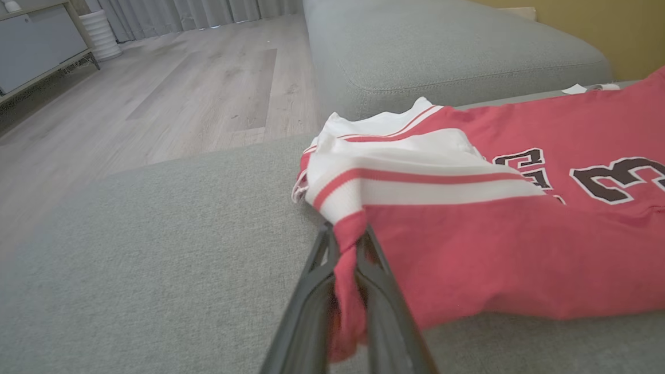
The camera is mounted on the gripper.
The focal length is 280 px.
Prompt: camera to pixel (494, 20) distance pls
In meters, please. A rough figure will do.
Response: 0.68 m

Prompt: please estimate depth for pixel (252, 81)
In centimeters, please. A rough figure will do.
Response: 163 cm

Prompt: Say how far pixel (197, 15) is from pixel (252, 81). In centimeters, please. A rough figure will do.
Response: 219 cm

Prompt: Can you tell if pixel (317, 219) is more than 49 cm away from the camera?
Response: no

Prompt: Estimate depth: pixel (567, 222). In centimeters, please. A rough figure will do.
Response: 13 cm

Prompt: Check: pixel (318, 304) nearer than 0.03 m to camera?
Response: no

